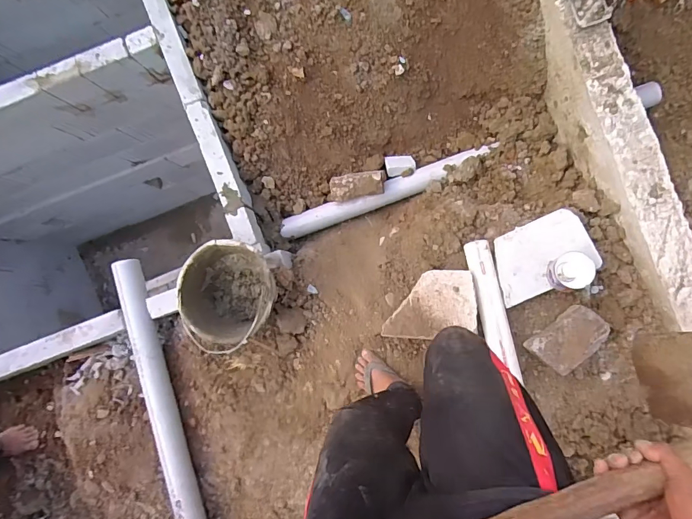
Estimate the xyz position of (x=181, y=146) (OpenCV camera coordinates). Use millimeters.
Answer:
(-829, -579, 2183)

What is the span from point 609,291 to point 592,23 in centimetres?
74.0

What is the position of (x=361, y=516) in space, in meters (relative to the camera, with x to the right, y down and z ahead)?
(0.021, 0.324, 0.518)

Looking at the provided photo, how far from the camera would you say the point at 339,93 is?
1.357 metres

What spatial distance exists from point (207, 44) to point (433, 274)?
40.89 inches

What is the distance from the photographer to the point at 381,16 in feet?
4.105

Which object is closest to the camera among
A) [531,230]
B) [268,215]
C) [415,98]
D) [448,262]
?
[531,230]

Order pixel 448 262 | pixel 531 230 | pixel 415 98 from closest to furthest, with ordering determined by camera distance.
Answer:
1. pixel 531 230
2. pixel 448 262
3. pixel 415 98

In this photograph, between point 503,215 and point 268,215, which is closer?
point 503,215

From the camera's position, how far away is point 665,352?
0.623 metres

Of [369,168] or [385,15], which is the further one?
[369,168]

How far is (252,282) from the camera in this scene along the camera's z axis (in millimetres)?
1330

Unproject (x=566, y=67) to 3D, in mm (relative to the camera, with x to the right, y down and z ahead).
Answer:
(630, -548, 1123)

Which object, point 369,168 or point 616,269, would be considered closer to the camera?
point 616,269

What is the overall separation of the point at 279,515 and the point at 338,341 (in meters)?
0.534

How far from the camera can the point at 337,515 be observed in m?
0.531

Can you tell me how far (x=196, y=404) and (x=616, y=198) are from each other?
1.469m

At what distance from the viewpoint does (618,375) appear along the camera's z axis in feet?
3.707

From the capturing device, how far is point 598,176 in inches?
45.98

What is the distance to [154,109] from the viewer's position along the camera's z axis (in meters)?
1.865

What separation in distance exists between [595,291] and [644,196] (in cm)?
29.1

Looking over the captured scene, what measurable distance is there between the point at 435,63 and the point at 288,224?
28.89 inches

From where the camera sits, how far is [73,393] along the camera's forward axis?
1.469m
